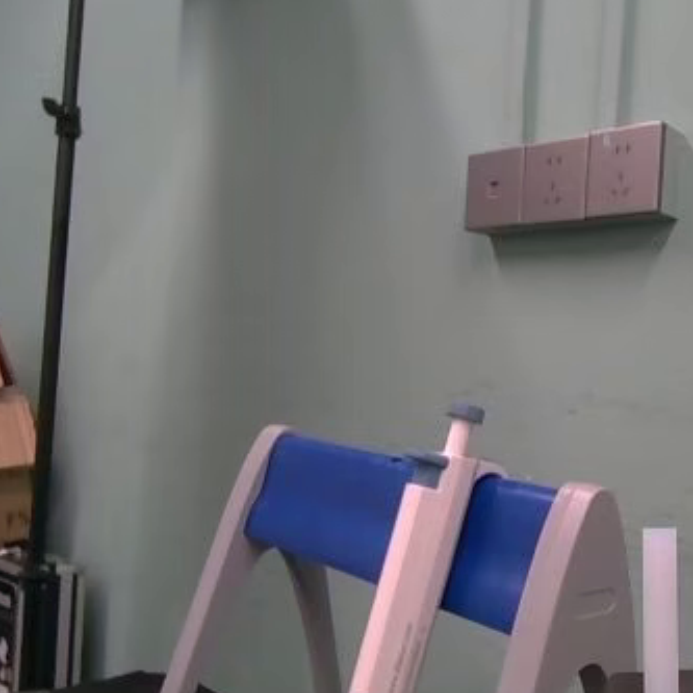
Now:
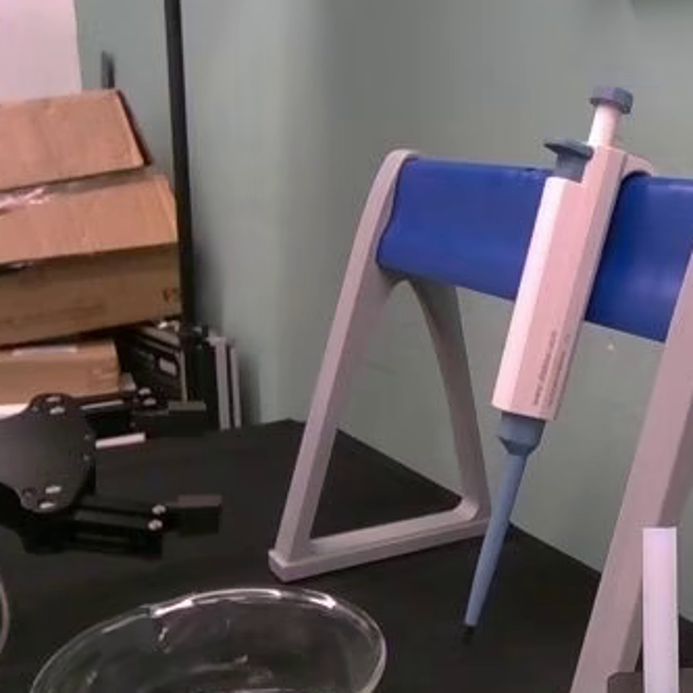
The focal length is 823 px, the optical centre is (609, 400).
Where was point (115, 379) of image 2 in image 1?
out of view
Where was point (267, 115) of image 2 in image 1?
[144, 343]
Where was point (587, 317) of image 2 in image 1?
[443, 606]
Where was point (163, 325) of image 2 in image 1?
[2, 552]
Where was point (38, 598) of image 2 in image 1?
out of view
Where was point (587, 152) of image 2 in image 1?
[443, 463]
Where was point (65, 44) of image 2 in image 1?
out of view
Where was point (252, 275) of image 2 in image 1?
[112, 500]
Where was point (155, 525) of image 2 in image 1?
out of view
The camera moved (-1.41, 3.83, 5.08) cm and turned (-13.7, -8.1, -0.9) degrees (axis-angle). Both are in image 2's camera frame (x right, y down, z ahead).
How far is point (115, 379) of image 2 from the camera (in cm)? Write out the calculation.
In image 1: out of view, so can't triangulate
Depth by eye ≈ 162.2 cm
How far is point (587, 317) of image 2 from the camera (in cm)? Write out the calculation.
In image 1: (443, 606)
Lens distortion: small
With the camera's turn undone = (443, 606) rotated by (13.7, 8.1, 0.9) degrees = (564, 401)
Disparity in y = 401 − 317 = 84 px
Pixels from centre = 401 − 400 = 1 px
Depth = (focal length × move down − pixels from centre × move ahead) ÷ disparity = (823 × 3.83 − 1 × 5.08) ÷ 84 = (3152.09 − 5.08) ÷ 84 = 3147.01 ÷ 84 = 37.5 cm
